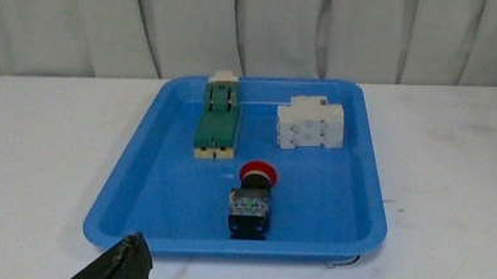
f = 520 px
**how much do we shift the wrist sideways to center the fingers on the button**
5.4 cm left.

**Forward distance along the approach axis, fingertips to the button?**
30.1 cm.

